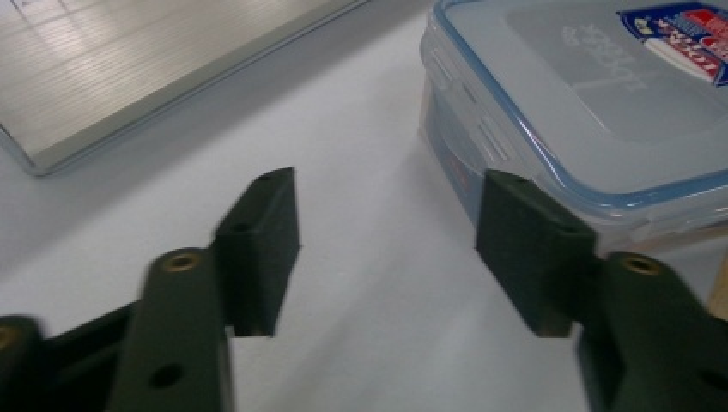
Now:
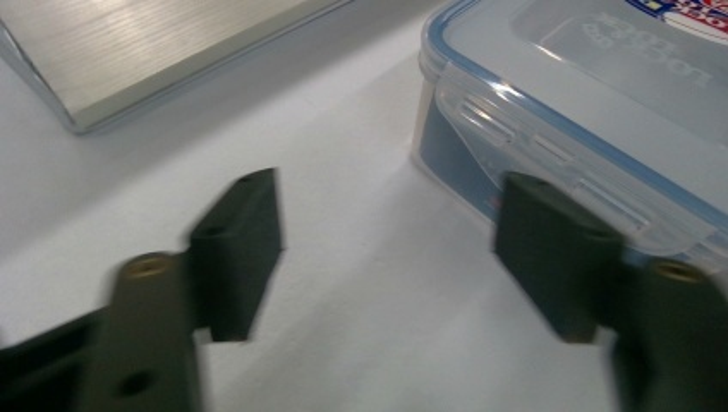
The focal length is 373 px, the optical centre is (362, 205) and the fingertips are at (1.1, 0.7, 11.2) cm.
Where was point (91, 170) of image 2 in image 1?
[55, 208]
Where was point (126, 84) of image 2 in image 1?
[86, 125]
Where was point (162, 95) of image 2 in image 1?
[124, 133]
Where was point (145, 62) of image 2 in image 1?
[106, 102]
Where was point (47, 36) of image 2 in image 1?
[5, 86]
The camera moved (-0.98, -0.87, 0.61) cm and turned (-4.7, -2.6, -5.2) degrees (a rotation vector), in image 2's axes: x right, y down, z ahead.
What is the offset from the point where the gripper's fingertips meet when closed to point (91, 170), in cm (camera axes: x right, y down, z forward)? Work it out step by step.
In image 1: (55, 208)
Lens distortion: small
Corrected for the turn = (55, 208) rotated by (4.7, 2.6, 5.2) degrees = (83, 152)
Parallax in y = 152 - 170 = -18 px
Pixels from centre = 152 - 205 = -53 px
Depth = (focal length * move down - pixels from centre * move ahead) / parallax = (373 * (-0.87) - (-53) * 0.61) / (-18) = (-324.51 - (-32.33)) / (-18) = -292.18 / (-18) = 16.2 cm
Right of the camera: about -11.9 cm
Down from the camera: about -1.5 cm
Offset = (right, down, depth) - fingertips = (-11.9, -1.5, 16.2) - (1.1, 0.7, 11.2) = (-13.0, -2.2, 5.0) cm
Between the fingers? no
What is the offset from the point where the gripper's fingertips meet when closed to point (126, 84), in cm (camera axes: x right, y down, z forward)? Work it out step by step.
In image 1: (86, 125)
Lens distortion: small
Corrected for the turn = (86, 125) rotated by (4.7, 2.6, 5.2) degrees = (115, 71)
Parallax in y = 71 - 84 = -13 px
Pixels from centre = 71 - 205 = -134 px
Depth = (focal length * move down - pixels from centre * move ahead) / parallax = (373 * (-0.87) - (-134) * 0.61) / (-13) = (-324.51 - (-81.74)) / (-13) = -242.77 / (-13) = 18.7 cm
Right of the camera: about -12.0 cm
Down from the camera: about -6.1 cm
Offset = (right, down, depth) - fingertips = (-12.0, -6.1, 18.7) - (1.1, 0.7, 11.2) = (-13.1, -6.8, 7.5) cm
Between the fingers? no
